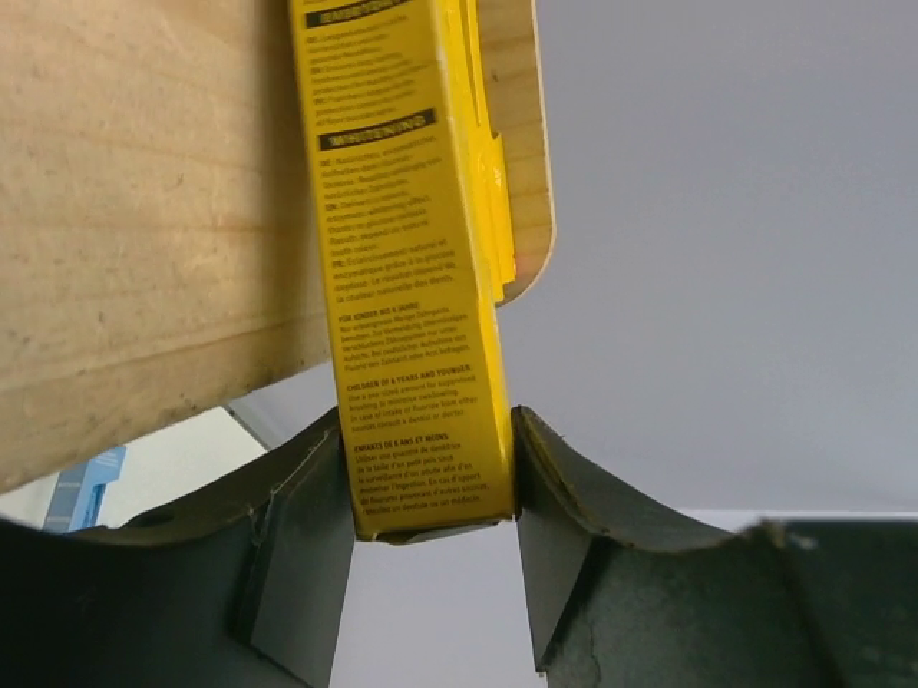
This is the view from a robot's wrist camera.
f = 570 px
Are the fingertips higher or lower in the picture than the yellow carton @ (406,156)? lower
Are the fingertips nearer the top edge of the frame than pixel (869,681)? yes
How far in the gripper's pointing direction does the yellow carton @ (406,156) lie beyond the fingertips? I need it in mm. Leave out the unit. 26
